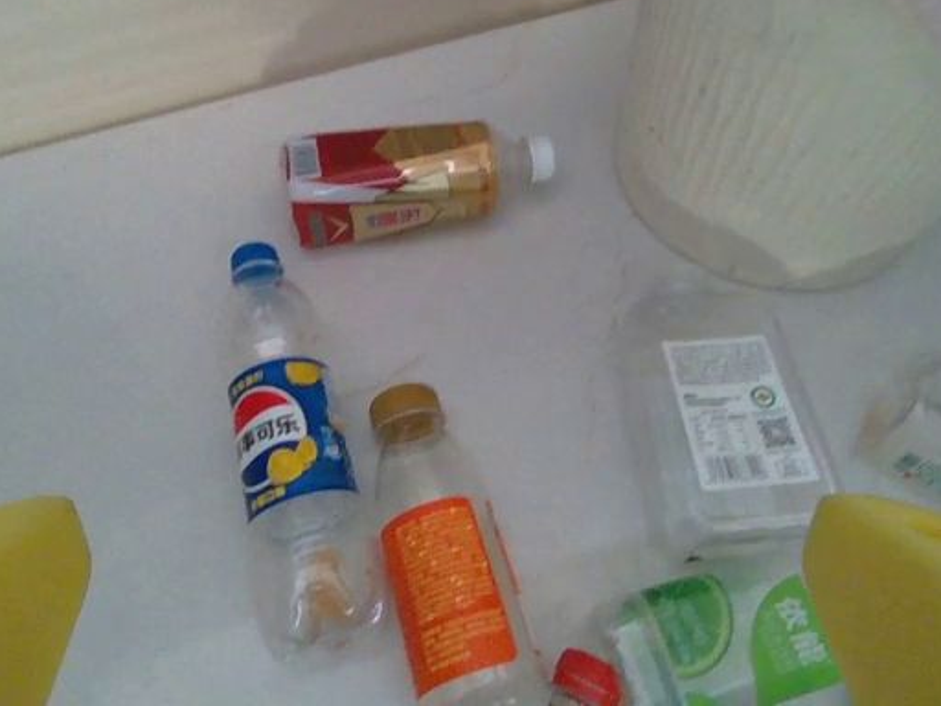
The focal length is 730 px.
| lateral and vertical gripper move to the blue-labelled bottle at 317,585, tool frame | 6 cm to the left, 20 cm down. |
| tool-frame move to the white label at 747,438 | 16 cm to the right, 17 cm down, 22 cm forward. |
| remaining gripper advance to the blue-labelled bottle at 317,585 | 16 cm. |
